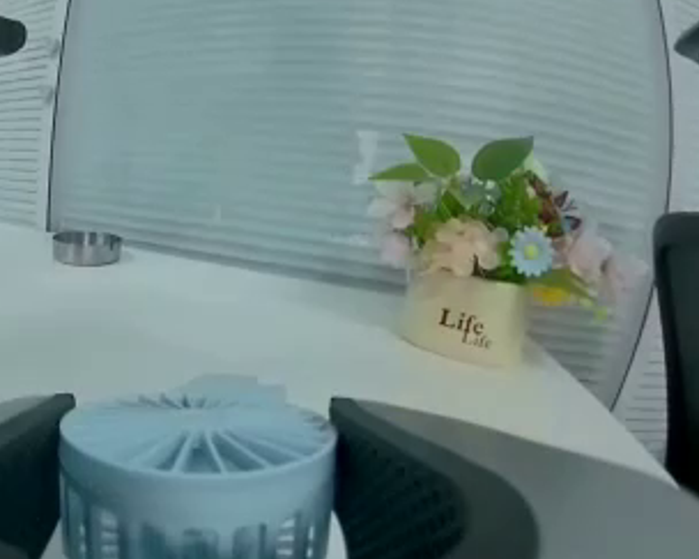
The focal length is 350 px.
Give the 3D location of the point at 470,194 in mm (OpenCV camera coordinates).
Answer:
(103, -68, 302)

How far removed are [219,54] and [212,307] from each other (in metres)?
0.403

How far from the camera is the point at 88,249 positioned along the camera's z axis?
0.354 meters

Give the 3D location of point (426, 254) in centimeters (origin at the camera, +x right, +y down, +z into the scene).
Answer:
(7.0, -2.2, 33.1)

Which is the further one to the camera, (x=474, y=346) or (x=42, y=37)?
(x=42, y=37)

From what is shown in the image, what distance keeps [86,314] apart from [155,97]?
1.339 feet

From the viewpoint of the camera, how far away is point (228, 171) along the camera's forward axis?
49.6 cm

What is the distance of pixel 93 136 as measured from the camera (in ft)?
1.510

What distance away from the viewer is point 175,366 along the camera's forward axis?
21.4cm

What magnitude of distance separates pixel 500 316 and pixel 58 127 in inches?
28.83

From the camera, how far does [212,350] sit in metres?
0.250

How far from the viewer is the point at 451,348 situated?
339 mm

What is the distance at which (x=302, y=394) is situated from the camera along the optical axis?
0.225 metres

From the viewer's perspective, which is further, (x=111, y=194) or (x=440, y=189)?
(x=111, y=194)

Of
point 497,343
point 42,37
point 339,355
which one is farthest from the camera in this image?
point 42,37

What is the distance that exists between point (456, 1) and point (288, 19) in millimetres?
255

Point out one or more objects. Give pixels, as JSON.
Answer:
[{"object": "fan", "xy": [198, 493]}]

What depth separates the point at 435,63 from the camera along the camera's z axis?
47.2 cm
